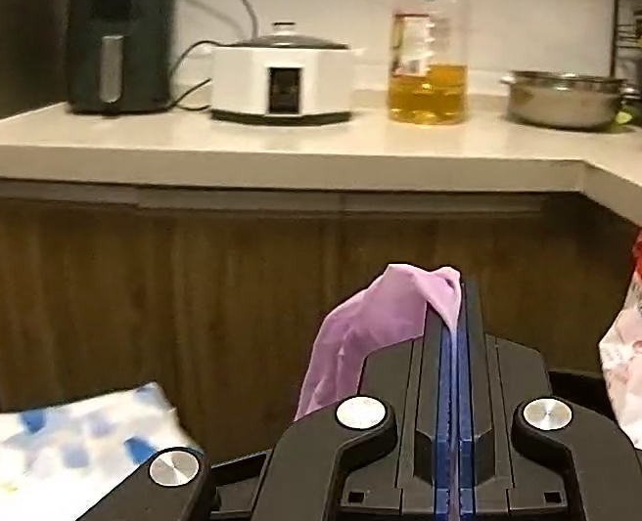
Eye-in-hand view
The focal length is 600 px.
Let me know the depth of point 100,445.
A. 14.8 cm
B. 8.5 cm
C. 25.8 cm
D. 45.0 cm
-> D
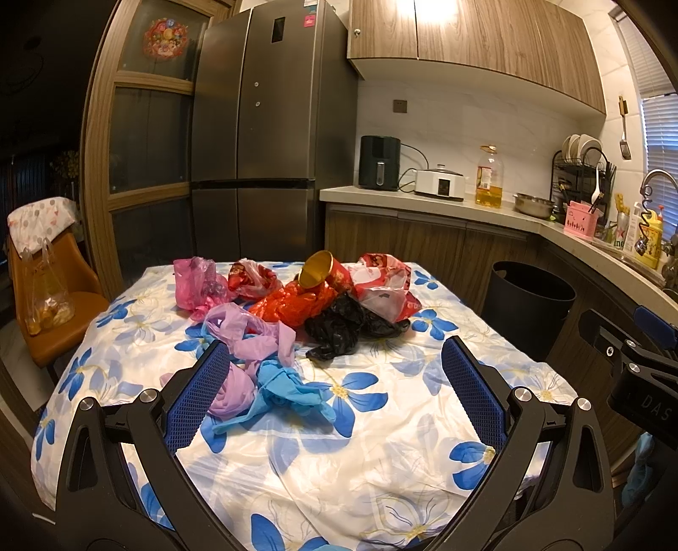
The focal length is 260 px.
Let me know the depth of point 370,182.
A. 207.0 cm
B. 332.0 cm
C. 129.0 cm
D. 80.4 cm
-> C
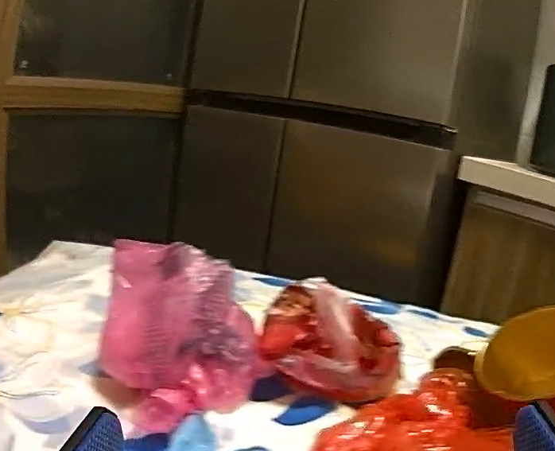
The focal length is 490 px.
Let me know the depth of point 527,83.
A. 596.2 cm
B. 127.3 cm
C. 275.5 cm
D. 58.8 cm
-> B
